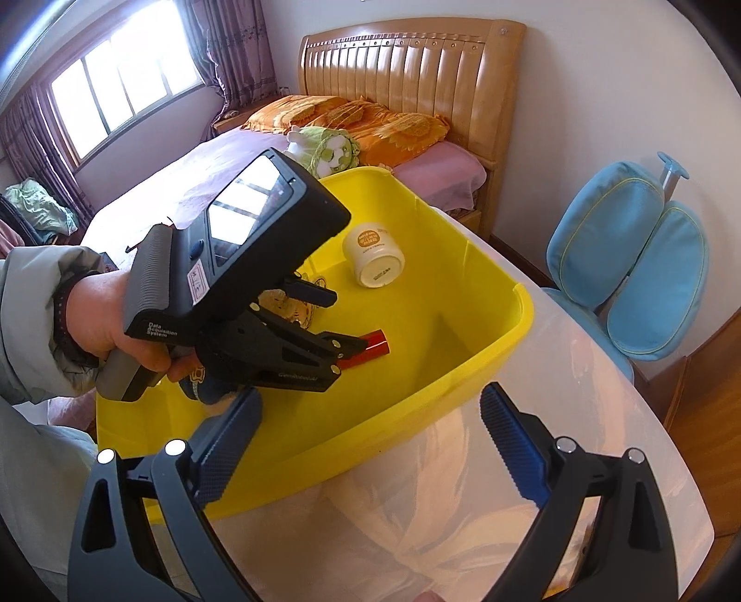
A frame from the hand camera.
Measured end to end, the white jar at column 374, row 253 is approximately 7.2 centimetres.
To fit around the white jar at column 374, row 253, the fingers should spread 5.0 centimetres.
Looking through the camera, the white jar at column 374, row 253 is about 28.1 centimetres away.
